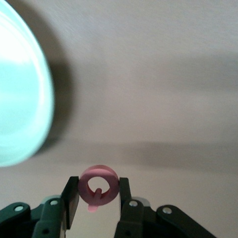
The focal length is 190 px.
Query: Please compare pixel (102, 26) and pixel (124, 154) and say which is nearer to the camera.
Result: pixel (102, 26)
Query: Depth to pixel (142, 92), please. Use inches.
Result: 7.8
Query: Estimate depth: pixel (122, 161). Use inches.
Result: 9.0
